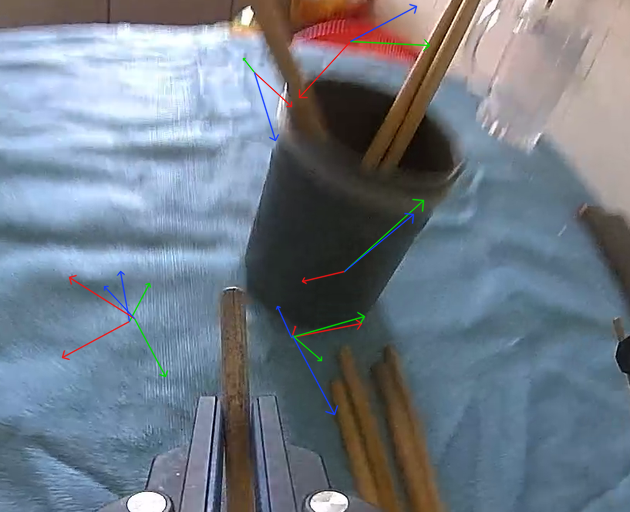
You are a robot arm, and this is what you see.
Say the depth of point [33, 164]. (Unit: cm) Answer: 26.1 cm
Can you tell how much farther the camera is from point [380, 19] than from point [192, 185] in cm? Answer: 84.6 cm
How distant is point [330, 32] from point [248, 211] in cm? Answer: 75.8 cm
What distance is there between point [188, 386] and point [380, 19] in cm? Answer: 118.0 cm
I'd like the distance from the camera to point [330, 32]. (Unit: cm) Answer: 90.2 cm
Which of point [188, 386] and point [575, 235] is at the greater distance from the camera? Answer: point [575, 235]
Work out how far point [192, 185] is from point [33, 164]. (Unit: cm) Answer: 10.6 cm
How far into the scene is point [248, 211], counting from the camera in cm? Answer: 28.4 cm
